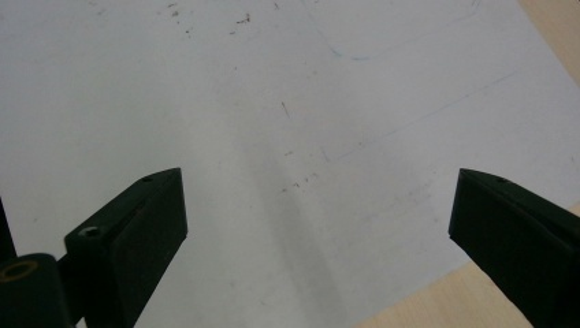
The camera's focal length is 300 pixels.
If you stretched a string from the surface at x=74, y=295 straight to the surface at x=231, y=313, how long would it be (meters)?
About 0.182m apart.

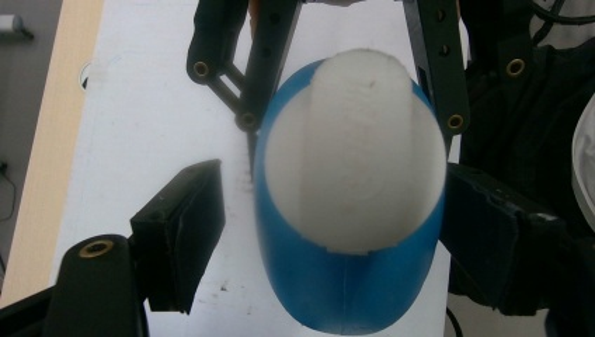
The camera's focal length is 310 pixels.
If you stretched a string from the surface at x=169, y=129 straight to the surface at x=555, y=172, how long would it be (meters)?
About 0.529m apart.

